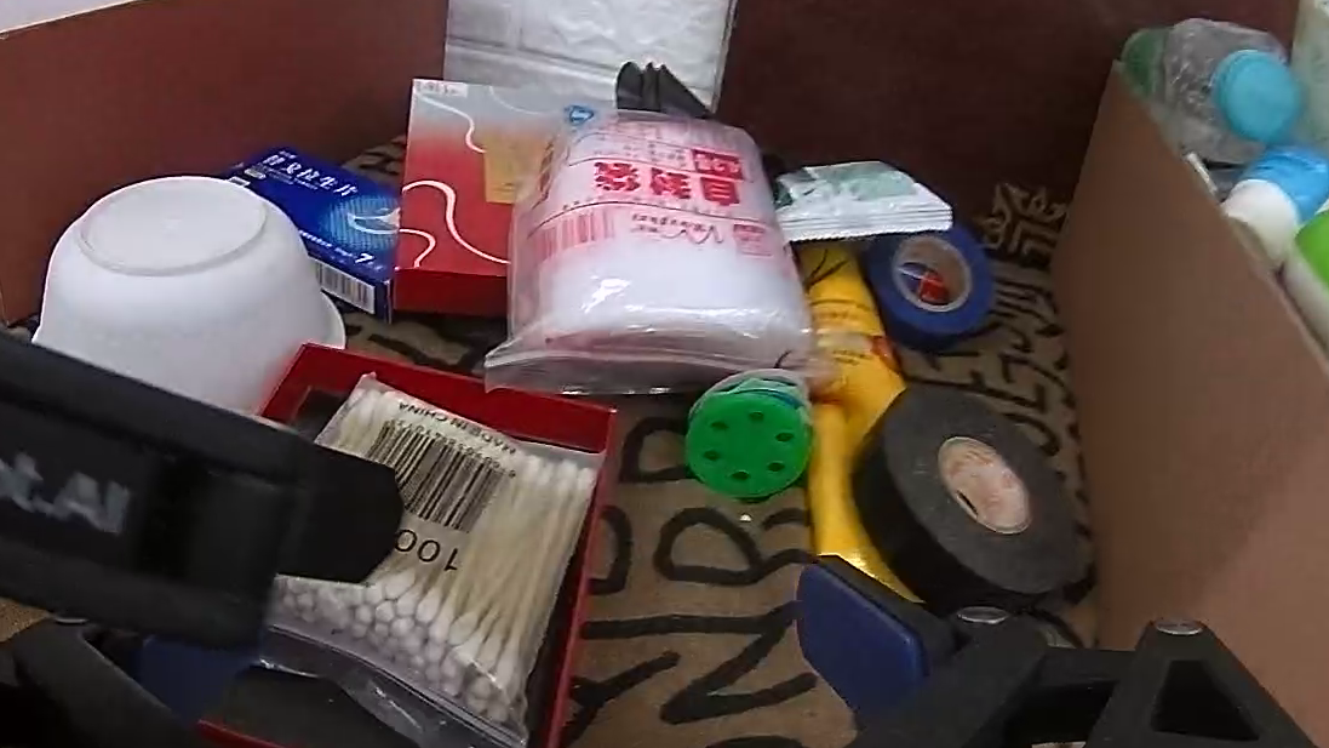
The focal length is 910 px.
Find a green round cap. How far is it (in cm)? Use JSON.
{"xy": [749, 443], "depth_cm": 26.1}
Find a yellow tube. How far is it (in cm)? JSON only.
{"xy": [843, 315], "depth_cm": 31.0}
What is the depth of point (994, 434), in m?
0.260
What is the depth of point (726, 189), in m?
0.296
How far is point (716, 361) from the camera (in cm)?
26.5
